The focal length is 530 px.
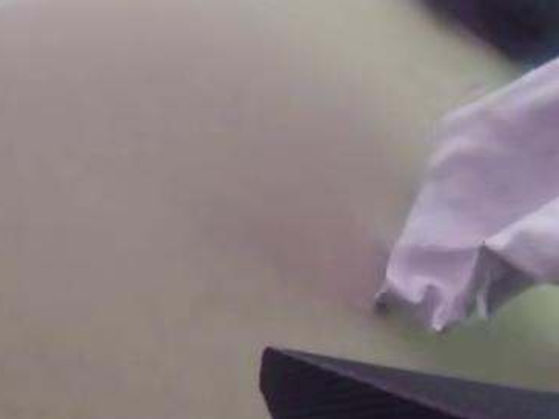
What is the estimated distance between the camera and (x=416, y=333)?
0.390 m

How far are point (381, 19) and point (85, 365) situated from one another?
18.29 inches

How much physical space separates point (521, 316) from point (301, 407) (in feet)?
1.346

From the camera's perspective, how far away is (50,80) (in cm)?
37.7

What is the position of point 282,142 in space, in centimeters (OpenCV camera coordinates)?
(0.4, -5.3, 42.5)

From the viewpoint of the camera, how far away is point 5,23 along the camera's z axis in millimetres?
389

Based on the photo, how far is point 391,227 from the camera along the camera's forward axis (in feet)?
1.394

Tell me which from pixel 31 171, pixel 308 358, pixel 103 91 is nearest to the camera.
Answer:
pixel 308 358

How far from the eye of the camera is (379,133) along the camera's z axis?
0.470 m

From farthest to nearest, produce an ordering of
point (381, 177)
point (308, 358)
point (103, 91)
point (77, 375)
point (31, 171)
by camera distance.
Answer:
1. point (381, 177)
2. point (103, 91)
3. point (31, 171)
4. point (77, 375)
5. point (308, 358)

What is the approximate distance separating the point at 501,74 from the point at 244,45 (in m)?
0.338

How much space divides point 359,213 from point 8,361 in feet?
0.913

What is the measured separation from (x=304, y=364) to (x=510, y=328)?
15.61 inches

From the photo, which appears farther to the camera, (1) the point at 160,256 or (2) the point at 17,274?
(1) the point at 160,256

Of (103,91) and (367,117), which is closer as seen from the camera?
(103,91)

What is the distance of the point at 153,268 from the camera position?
0.338 m

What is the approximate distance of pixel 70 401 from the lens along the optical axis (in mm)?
281

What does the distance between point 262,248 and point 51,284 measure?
0.146 m

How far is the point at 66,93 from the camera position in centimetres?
37.7

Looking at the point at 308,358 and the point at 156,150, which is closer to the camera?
the point at 308,358

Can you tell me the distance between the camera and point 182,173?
1.242 ft

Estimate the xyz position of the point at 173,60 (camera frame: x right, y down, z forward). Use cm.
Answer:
(-8.4, -12.5, 42.7)

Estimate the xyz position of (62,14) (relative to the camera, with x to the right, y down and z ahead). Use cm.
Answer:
(-18.0, -17.4, 41.4)
